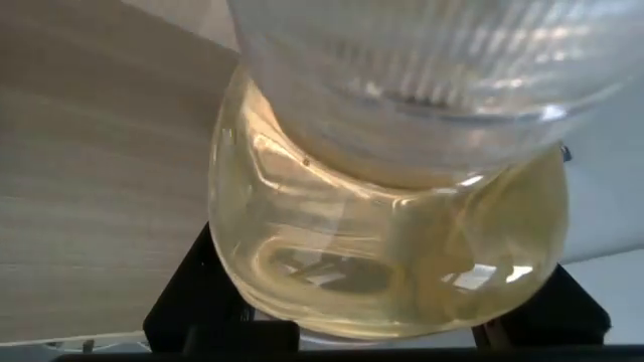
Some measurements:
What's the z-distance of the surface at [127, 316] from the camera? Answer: 36.8 centimeters
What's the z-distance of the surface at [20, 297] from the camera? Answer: 31.3 centimeters
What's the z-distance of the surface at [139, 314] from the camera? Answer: 37.6 centimeters
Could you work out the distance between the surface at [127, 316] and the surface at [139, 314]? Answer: 1.2 centimeters
